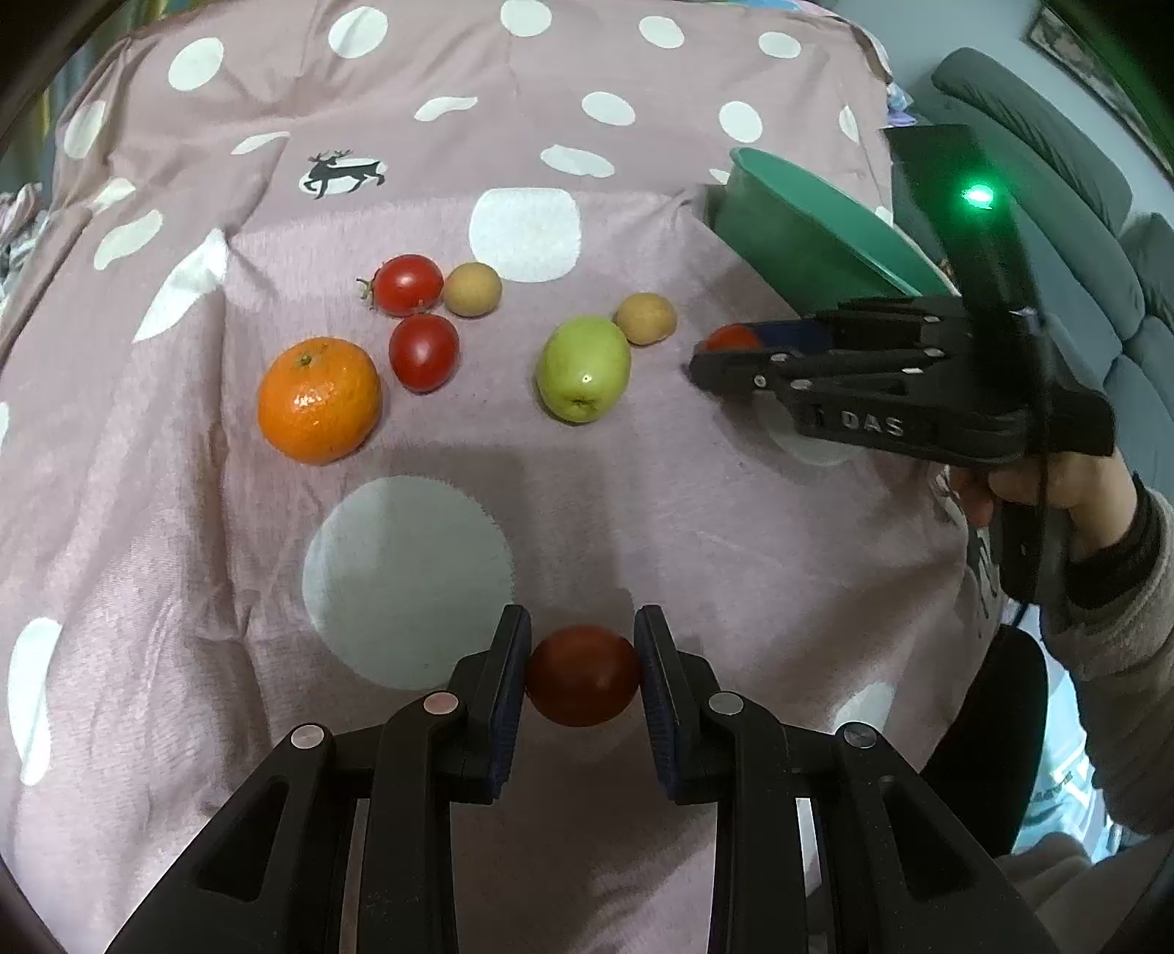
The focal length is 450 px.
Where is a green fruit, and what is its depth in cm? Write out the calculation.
Pixel: (585, 365)
Edge pixels: (544, 348), (625, 389)
Apparent size = sqrt((625 - 544)**2 + (389 - 348)**2) = 91 px
Real size ~ 3.3 cm
Distance = focal length * real size / apparent size = 450 * 3.3 / 91 = 16.3 cm
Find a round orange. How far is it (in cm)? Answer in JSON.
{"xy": [320, 398], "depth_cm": 11.8}
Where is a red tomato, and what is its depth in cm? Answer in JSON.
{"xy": [425, 346], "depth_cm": 15.1}
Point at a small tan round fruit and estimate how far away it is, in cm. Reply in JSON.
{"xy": [646, 316], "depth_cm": 19.3}
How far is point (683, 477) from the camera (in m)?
0.18
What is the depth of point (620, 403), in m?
0.19
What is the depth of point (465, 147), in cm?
28.5
